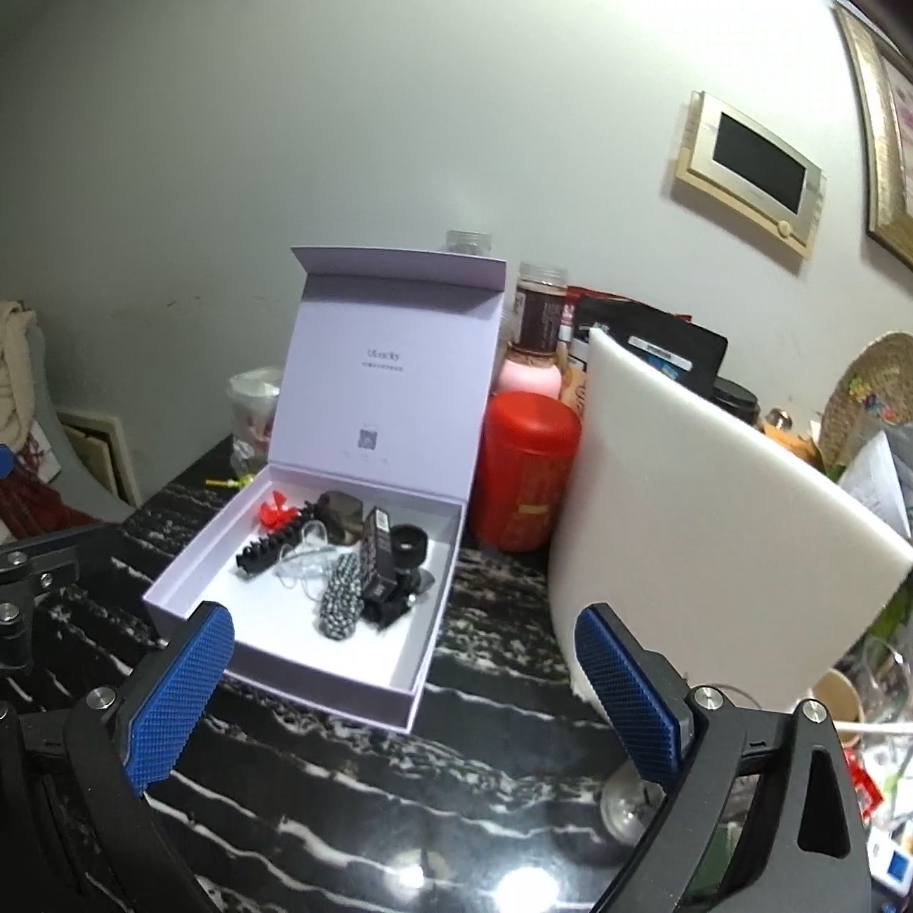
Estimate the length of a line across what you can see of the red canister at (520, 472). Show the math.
True span ≈ 16.7 cm
Endpoints: (501, 549), (540, 395)
Apparent span = sqrt((540 - 501)^2 + (549 - 395)^2) = 159 px
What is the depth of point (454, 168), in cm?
46.6
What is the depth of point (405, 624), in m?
0.367
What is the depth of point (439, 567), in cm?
43.0
